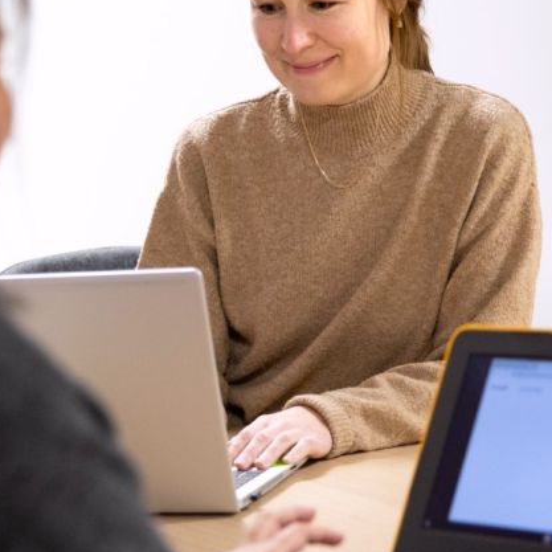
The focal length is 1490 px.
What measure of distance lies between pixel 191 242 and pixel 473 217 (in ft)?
1.36

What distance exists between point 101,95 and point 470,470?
2.62m

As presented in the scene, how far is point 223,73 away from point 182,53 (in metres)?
0.12

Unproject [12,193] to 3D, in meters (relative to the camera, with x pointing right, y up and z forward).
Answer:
(-0.61, 0.19, 3.46)

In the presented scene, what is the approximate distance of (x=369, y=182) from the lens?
83.0 inches

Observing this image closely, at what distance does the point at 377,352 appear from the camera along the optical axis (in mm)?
2073

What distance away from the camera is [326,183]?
2.13 m

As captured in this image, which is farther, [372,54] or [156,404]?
[372,54]

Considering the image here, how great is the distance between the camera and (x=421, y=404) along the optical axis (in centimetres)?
181

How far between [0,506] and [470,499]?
0.61 m

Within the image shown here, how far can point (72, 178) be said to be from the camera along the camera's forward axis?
146 inches

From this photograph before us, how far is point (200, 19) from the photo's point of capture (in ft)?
12.6

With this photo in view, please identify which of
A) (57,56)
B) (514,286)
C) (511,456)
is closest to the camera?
(511,456)

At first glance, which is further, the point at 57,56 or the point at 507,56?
the point at 507,56

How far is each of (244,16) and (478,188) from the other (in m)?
1.95

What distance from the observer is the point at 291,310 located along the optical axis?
2.11 meters

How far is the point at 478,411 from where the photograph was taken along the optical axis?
1.26m

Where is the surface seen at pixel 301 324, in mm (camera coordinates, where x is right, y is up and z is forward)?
(36, -70, 2109)

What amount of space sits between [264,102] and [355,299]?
363mm

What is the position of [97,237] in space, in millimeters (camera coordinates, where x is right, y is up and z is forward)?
(-449, 96, 3736)

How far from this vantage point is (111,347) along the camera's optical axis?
1506mm

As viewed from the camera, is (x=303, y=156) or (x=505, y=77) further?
(x=505, y=77)

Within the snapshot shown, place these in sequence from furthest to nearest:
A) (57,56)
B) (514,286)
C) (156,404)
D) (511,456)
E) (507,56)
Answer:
1. (507,56)
2. (57,56)
3. (514,286)
4. (156,404)
5. (511,456)
